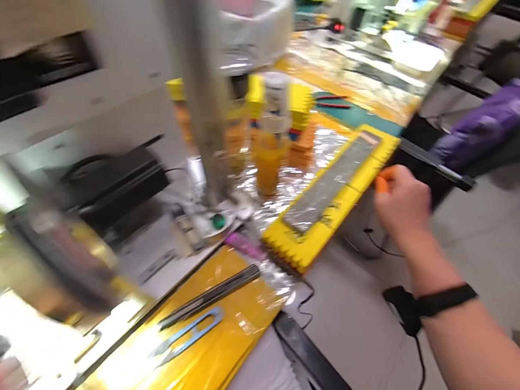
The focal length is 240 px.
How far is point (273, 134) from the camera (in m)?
0.352
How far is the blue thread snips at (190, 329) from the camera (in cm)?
30.7
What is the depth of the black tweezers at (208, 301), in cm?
33.3
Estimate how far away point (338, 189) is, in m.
0.412
